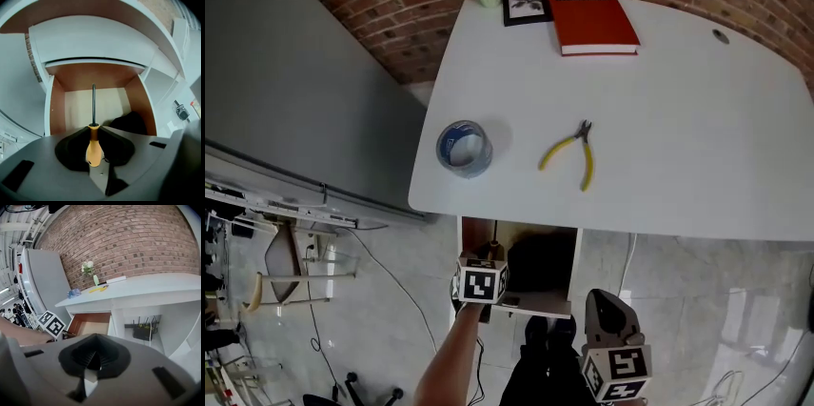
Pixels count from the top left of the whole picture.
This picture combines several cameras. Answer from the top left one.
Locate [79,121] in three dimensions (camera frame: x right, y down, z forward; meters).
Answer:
(-0.072, 0.073, 0.186)

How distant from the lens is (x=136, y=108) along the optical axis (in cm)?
21.8

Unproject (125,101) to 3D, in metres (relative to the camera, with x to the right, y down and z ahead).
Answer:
(0.113, 0.003, 0.256)

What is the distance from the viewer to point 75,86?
7.41 inches

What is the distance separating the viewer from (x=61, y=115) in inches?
5.80

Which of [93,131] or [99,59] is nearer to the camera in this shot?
[93,131]

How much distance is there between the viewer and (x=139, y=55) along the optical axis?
120mm

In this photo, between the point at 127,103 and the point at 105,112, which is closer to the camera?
the point at 105,112

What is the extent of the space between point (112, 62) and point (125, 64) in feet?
0.122

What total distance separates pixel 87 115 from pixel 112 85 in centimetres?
15.2

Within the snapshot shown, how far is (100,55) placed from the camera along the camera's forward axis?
0.104 meters

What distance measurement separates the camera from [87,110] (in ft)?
0.672

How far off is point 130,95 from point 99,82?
0.481ft

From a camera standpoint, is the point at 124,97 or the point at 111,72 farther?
the point at 124,97

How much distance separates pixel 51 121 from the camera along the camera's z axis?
9.1 centimetres

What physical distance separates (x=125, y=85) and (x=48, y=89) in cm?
28.2

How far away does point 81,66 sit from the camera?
121mm
